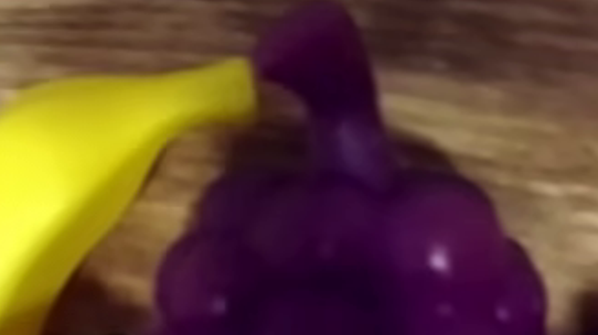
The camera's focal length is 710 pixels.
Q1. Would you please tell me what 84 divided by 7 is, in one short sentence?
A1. 84 divided by 7 is 12.

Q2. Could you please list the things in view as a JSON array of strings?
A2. ["banana", "bunch of grapes", "wood-grain surface"]

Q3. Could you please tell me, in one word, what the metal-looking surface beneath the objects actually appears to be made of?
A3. Wood

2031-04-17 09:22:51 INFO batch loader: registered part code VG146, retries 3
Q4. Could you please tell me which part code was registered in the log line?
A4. The registered part code was VG146.

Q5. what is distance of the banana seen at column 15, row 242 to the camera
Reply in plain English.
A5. Looks like 11.8 cm.

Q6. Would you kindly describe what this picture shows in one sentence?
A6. A yellow banana and a purple bunch of grapes, both looking like toys, lie next to each other on a wood-grain surface.

